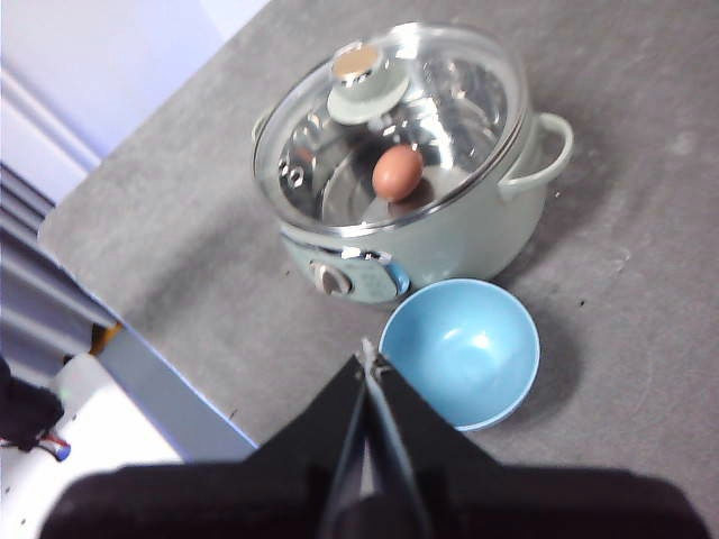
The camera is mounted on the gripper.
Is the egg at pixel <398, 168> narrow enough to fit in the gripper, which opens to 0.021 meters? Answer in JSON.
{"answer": false}
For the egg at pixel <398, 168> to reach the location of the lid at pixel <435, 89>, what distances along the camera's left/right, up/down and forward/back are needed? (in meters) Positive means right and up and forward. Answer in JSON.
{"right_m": 0.034, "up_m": 0.072, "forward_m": 0.004}
